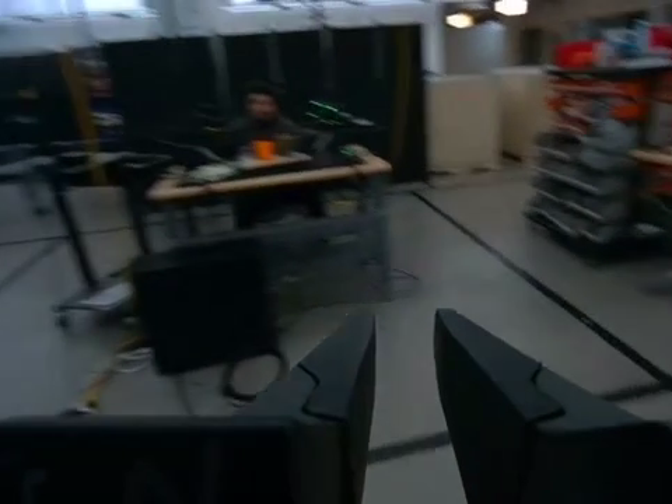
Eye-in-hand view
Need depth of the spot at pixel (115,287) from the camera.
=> 350.6 cm.
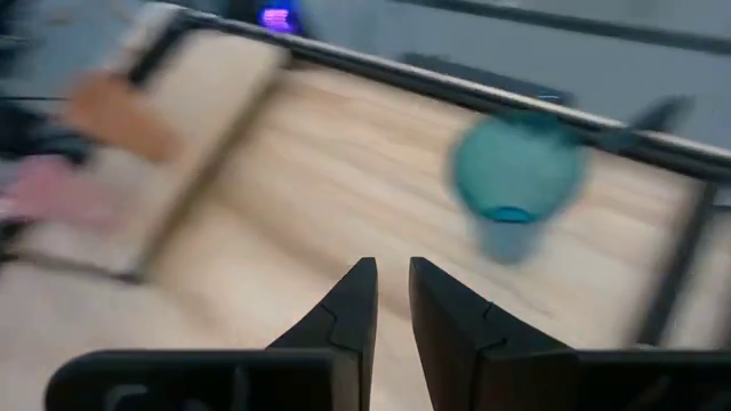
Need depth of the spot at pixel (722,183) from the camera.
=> 34.2 cm.
